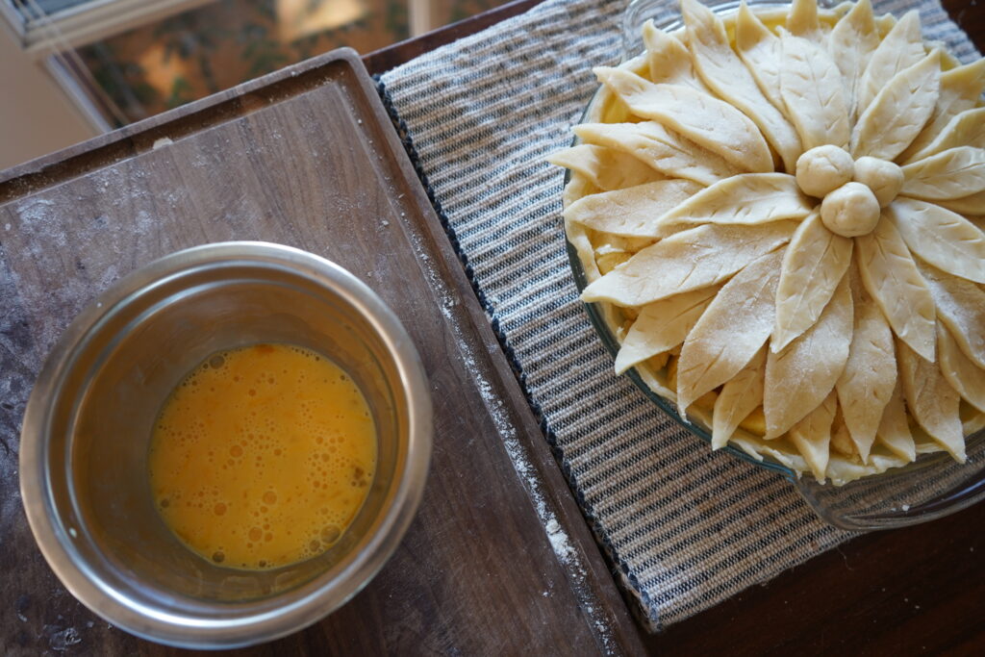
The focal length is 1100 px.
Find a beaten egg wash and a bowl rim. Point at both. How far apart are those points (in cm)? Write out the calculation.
Beaten egg wash: pixel (262, 455), depth: about 45.4 cm
Bowl rim: pixel (312, 590), depth: about 40.3 cm
Difference across the image: about 5.2 cm
Depth difference = 45.4 - 40.3 = 5.1 cm
Straight-line distance = sqrt(difference across the image^2 + depth difference^2) = sqrt(5.2^2 + 5.1^2) = 7.3 cm
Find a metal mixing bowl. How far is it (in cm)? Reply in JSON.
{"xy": [130, 399], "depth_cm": 45.1}
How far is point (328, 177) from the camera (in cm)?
51.4
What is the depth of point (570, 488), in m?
0.499
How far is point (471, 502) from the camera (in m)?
0.478
